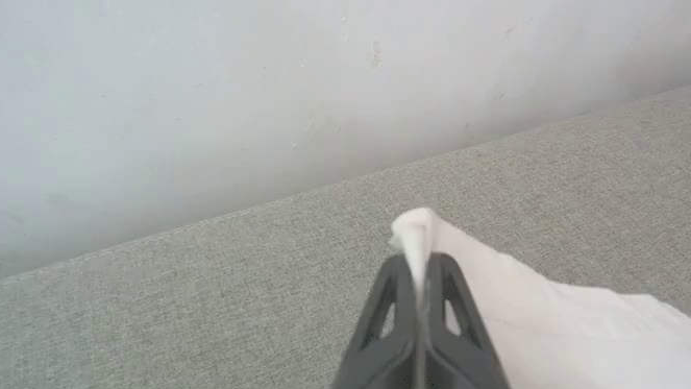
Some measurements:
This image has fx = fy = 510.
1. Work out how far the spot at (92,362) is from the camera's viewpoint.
8.5 inches.
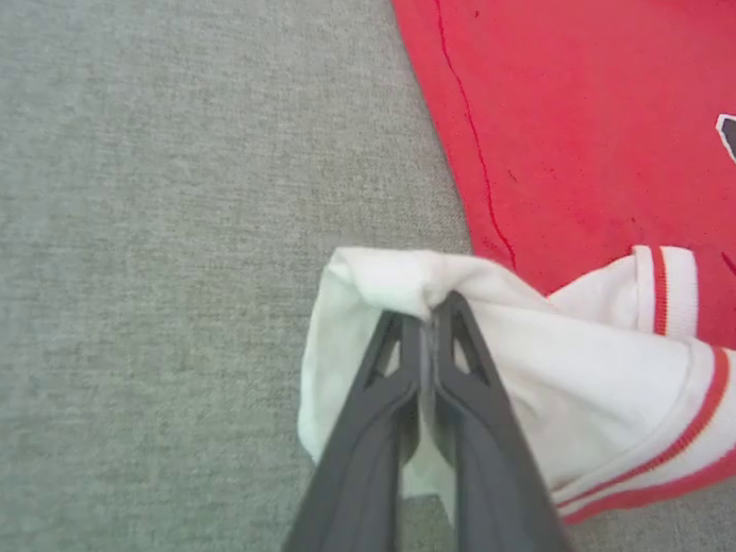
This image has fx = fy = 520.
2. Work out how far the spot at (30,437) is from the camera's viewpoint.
4.6 inches.
